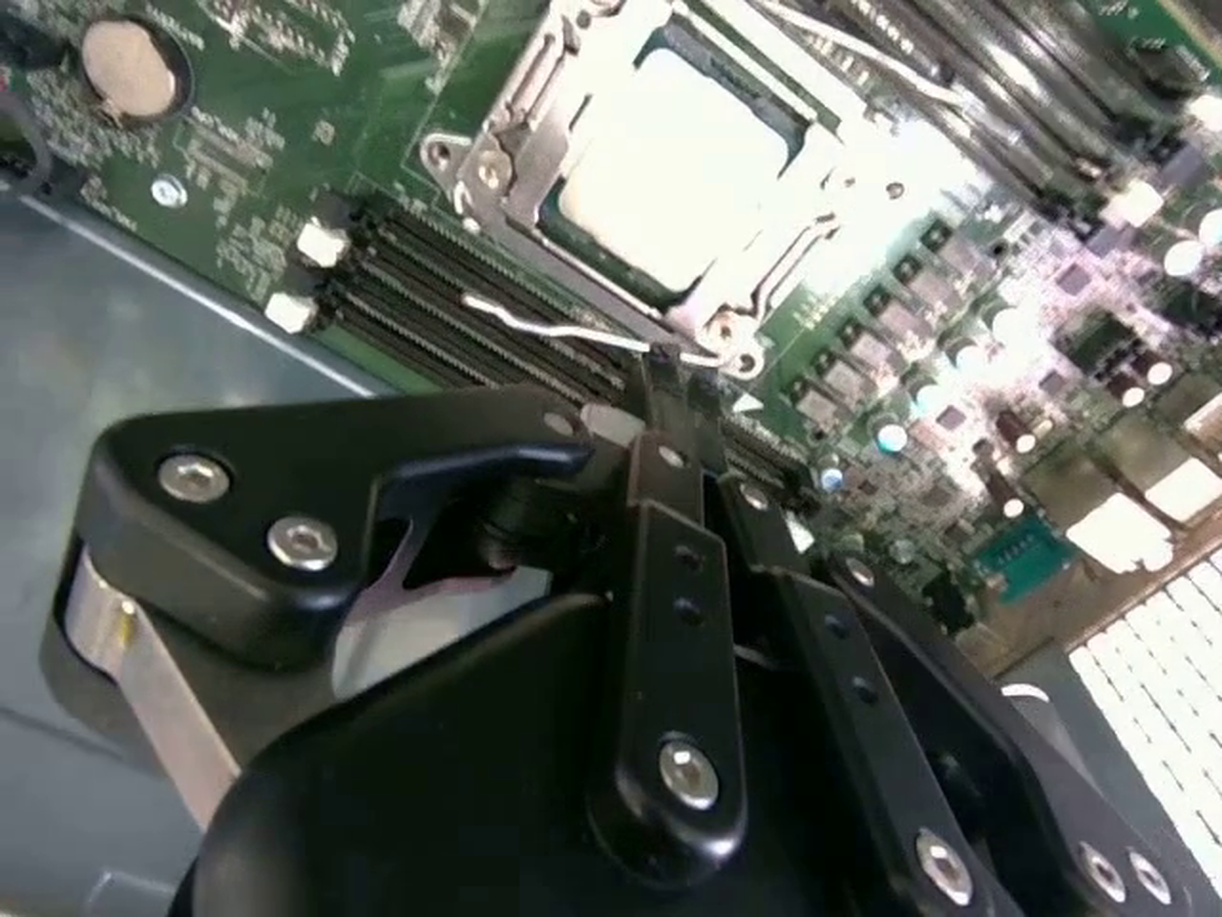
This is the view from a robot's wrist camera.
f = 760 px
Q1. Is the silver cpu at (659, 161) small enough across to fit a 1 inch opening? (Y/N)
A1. N.

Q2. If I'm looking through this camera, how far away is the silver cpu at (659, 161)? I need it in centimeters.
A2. It's roughly 17.2 centimeters from the lens.

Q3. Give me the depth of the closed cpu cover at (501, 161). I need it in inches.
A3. 6.9 inches from the camera.

